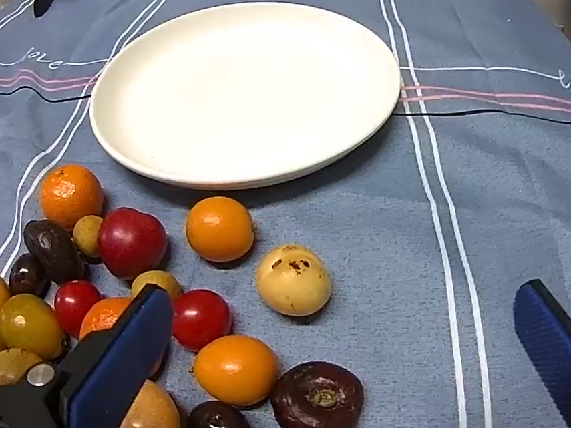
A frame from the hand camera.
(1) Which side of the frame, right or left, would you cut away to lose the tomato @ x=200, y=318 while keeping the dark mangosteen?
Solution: left
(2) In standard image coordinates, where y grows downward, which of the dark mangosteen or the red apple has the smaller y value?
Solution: the red apple
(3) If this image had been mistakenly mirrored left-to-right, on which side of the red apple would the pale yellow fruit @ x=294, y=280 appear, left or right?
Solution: left
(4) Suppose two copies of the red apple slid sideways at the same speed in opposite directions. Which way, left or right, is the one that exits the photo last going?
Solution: right
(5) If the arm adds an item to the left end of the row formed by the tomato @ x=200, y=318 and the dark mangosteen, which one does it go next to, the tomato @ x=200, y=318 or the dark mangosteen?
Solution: the tomato
